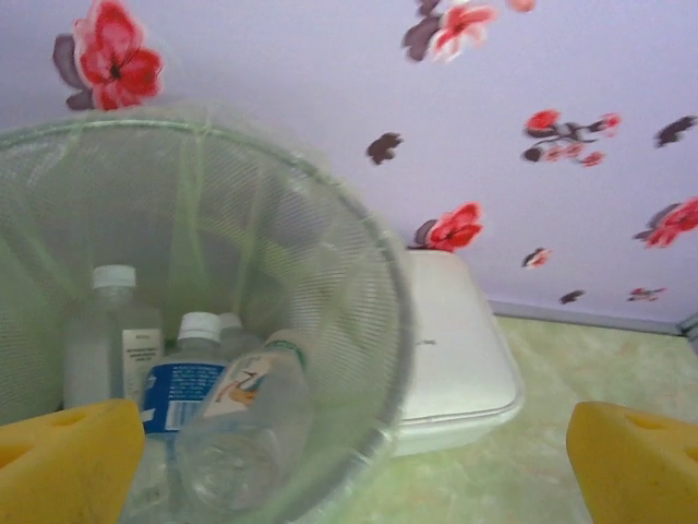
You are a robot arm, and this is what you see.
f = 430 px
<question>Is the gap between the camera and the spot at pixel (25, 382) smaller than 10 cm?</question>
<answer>No.</answer>
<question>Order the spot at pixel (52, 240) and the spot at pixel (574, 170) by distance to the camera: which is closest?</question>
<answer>The spot at pixel (52, 240).</answer>
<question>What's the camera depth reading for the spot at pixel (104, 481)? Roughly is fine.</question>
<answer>8 cm.</answer>
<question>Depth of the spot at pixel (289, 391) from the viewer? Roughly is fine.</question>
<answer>25 cm.</answer>
